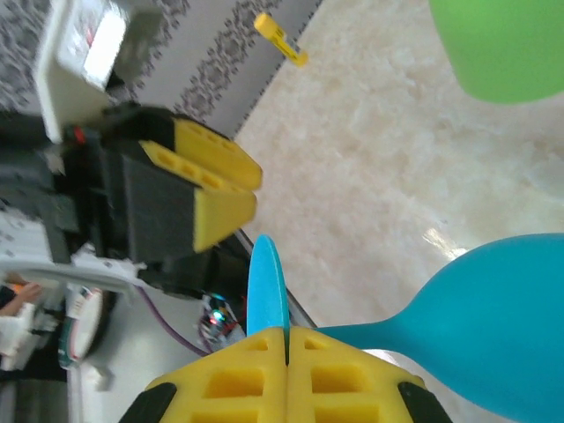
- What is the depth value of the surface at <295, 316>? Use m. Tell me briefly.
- Seen from the camera, the surface at <295, 316> lies at a depth of 0.426m.
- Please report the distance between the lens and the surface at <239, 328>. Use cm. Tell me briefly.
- In camera coordinates, the surface at <239, 328> has a depth of 47.9cm.
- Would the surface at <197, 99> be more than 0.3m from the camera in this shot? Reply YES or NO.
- YES.
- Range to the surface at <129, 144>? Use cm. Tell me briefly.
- The range from the camera to the surface at <129, 144> is 16.7cm.
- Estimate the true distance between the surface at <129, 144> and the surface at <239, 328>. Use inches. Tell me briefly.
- The straight-line distance between the surface at <129, 144> and the surface at <239, 328> is 14.4in.
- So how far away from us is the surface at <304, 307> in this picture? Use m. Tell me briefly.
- The surface at <304, 307> is at a depth of 0.421m.
